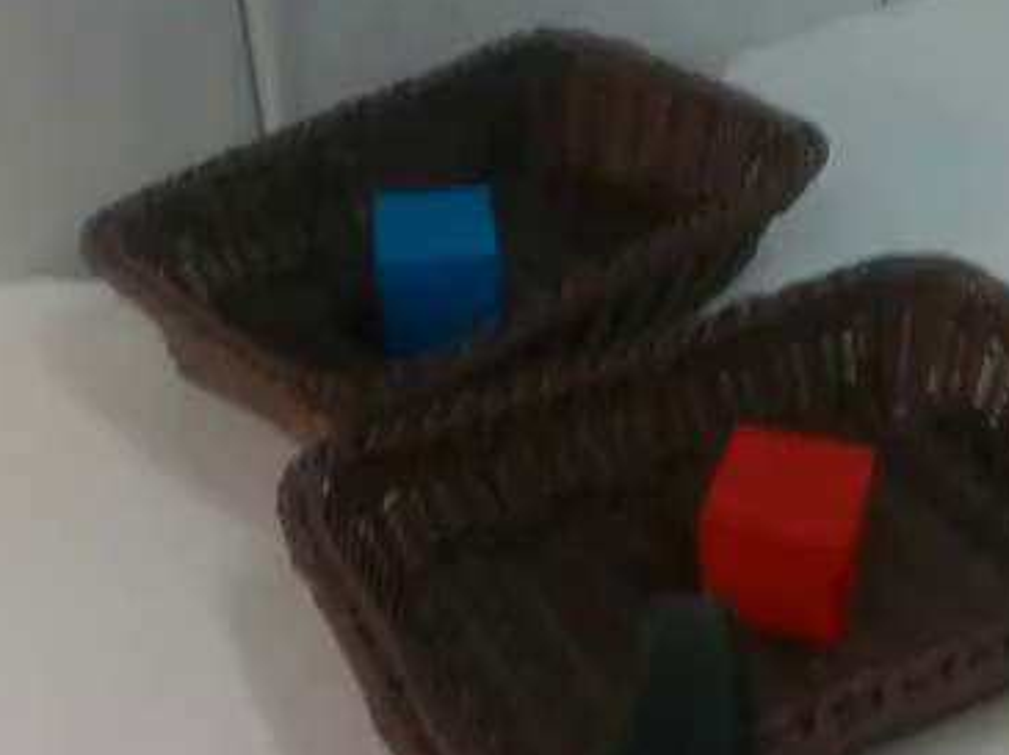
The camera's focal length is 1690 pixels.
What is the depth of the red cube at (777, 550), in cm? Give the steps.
Actual size ~ 6.6 cm
Opposite edges: (764, 627), (798, 434)
Size in pixels = sqrt((798 - 764)**2 + (627 - 434)**2) = 196 px
Distance from the camera = focal length * actual size / size in pixels = 1690 * 6.6 / 196 = 56.9 cm
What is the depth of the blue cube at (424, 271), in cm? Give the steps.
Actual size ~ 5.0 cm
Opposite edges: (377, 275), (501, 266)
Size in pixels = sqrt((501 - 377)**2 + (275 - 266)**2) = 124 px
Distance from the camera = focal length * actual size / size in pixels = 1690 * 5.0 / 124 = 68.1 cm
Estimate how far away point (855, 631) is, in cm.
57.7
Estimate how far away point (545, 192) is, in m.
0.823
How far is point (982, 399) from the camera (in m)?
0.655
